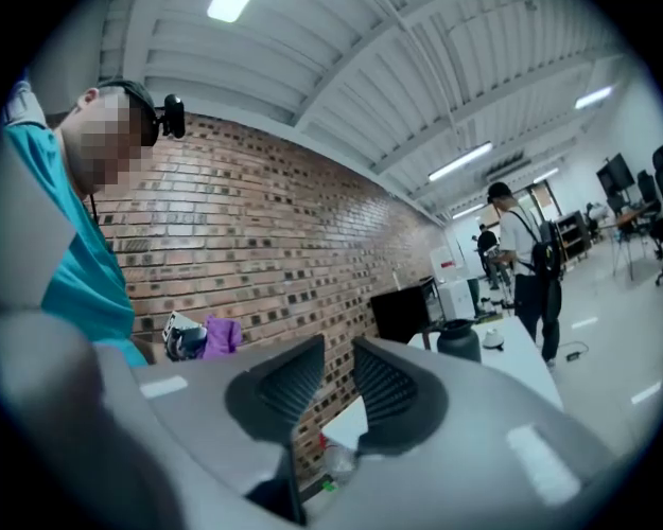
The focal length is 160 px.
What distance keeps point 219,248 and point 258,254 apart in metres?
0.187

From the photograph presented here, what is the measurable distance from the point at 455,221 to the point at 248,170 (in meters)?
6.289

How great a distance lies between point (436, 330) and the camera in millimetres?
443

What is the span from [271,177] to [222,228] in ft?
1.623

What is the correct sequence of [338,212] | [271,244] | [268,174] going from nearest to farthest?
[271,244] → [268,174] → [338,212]

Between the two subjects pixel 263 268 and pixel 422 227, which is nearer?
pixel 263 268

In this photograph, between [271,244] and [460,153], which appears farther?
[460,153]

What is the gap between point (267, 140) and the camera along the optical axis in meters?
1.005

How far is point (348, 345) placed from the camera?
0.938 metres

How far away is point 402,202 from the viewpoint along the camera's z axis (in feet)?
8.597

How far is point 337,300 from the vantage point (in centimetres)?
99.5

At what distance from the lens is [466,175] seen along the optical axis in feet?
9.277

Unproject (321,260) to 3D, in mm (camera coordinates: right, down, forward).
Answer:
(-61, -30, 1012)

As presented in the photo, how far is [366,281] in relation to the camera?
1.241 metres

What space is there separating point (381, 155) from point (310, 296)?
7.911 ft

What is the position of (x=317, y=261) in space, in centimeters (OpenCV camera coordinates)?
(-8.5, -2.3, 98.6)

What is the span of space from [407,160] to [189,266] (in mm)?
3156

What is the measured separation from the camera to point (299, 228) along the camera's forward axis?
972mm

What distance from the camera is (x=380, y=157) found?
216.4cm

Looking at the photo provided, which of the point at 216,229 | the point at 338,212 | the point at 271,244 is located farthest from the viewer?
the point at 338,212

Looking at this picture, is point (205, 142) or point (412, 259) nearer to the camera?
point (205, 142)

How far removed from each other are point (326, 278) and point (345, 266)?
20.6 centimetres

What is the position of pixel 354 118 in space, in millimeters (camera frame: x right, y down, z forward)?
(258, -1694, 1443)
